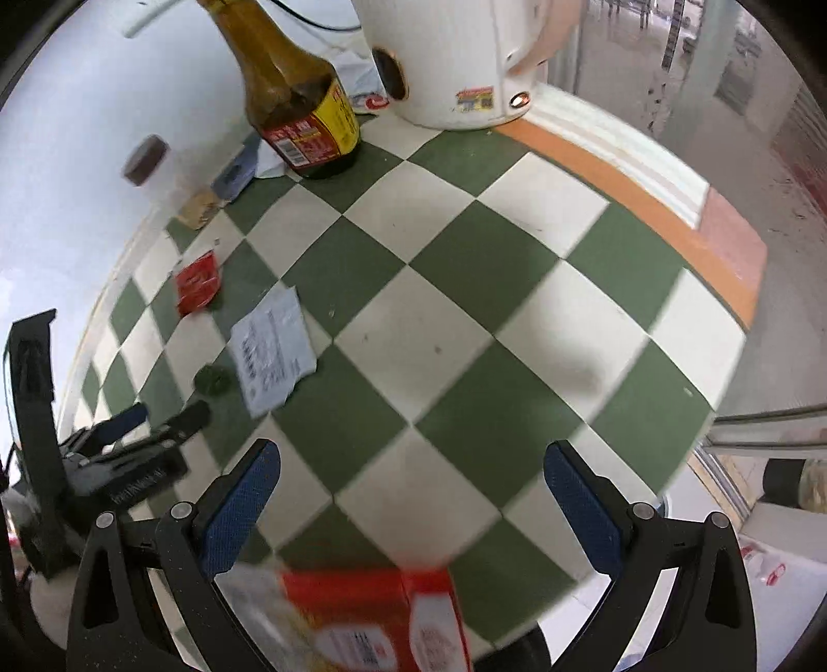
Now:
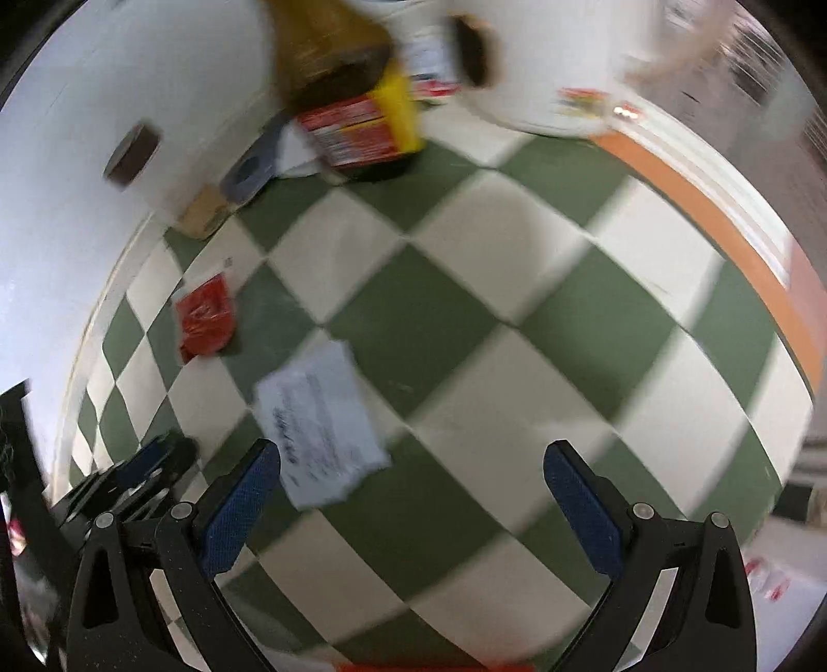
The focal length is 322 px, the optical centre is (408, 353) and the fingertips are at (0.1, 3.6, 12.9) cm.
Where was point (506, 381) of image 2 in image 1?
[409, 306]
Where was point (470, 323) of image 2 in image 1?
[384, 269]
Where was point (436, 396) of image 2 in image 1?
[357, 321]
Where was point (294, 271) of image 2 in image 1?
[264, 245]
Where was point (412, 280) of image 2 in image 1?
[345, 244]
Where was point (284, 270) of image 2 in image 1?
[257, 245]
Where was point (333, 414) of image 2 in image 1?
[282, 339]
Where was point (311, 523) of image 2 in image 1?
[263, 428]
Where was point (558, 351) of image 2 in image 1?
[450, 285]
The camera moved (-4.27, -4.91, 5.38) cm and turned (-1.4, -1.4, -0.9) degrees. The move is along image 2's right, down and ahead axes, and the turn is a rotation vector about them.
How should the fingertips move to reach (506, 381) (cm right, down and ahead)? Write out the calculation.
Match in image 1: (409, 306)
Lens distortion: small
Without the rotation = (409, 306) rotated by (1.4, 1.4, 0.9) degrees = (418, 298)
Shift in x = 418 − 506 = -88 px
Pixels from centre = 418 − 408 = 10 px
Depth = (focal length × move right − pixels from centre × move ahead) ÷ shift = (322 × (-4.27) − 10 × 5.38) ÷ (-88) = (-1374.94 − 53.8) ÷ (-88) = -1428.74 ÷ (-88) = 16.2 cm
Right of the camera ≈ 5.1 cm
Down from the camera ≈ 1.4 cm
Offset = (right, down, depth) − fingertips = (5.1, 1.4, 16.2) − (0.1, 3.6, 12.9) = (5.0, -2.2, 3.3) cm
Between the fingers? no
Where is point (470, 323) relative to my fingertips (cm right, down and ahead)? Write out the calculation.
Match in image 1: (384, 269)
Lens distortion: small
Without the rotation = (384, 269) rotated by (1.4, 1.4, 0.9) degrees = (393, 260)
Shift in x = 393 − 470 = -77 px
Pixels from centre = 393 − 408 = -15 px
Depth = (focal length × move right − pixels from centre × move ahead) ÷ shift = (322 × (-4.27) − (-15) × 5.38) ÷ (-77) = (-1374.94 − (-80.7)) ÷ (-77) = -1294.24 ÷ (-77) = 16.8 cm
Right of the camera = (x − centre x) × depth ÷ focal length = (470 − 408) × 16.8 ÷ 322 = 3.2 cm
Down from the camera = (y − centre y) × depth ÷ focal length = (323 − 353) × 16.8 ÷ 322 = -1.6 cm
Offset = (right, down, depth) − fingertips = (3.2, -1.6, 16.8) − (0.1, 3.6, 12.9) = (3.1, -5.2, 3.9) cm
Between the fingers? no
